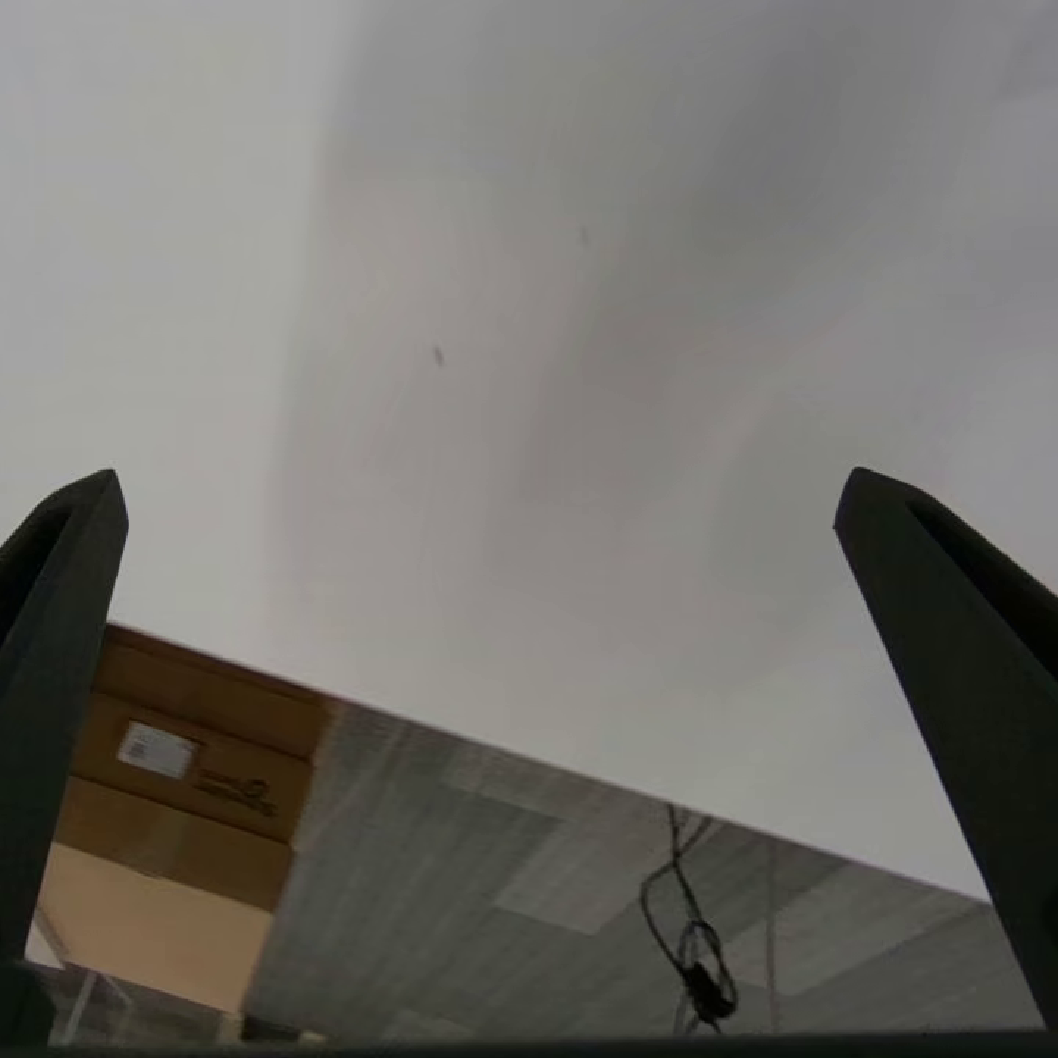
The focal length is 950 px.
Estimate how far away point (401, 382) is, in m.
0.206
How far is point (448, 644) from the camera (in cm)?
27.0
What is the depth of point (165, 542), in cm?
26.6
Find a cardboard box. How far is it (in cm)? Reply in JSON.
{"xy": [153, 754], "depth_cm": 92.2}
